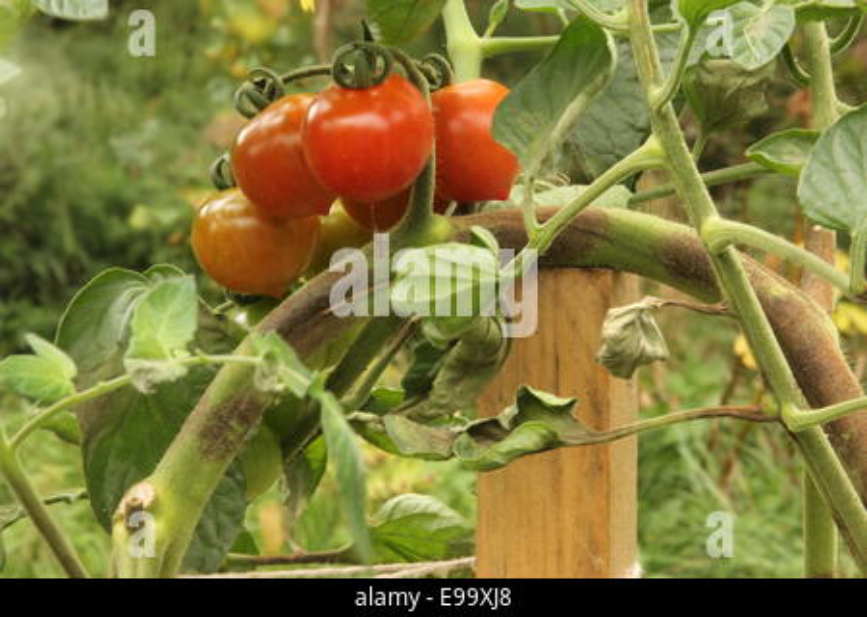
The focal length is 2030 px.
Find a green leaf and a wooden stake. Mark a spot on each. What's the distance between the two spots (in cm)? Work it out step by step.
Green leaf: at (133, 413), depth ≈ 63.7 cm
Wooden stake: at (573, 479), depth ≈ 65.5 cm
Gap across the image ≈ 14.1 cm
Depth gap = 65.5 − 63.7 = 1.8 cm
Straight-line distance = √(gap across the image² + depth gap²) = √(14.1² + 1.8²) = 14.2 cm
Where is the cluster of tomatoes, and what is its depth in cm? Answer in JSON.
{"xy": [343, 174], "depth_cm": 61.6}
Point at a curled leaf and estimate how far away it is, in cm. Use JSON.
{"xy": [630, 340], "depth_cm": 60.6}
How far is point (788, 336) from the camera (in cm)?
61.4
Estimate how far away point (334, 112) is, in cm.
61.6
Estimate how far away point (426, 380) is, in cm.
66.1
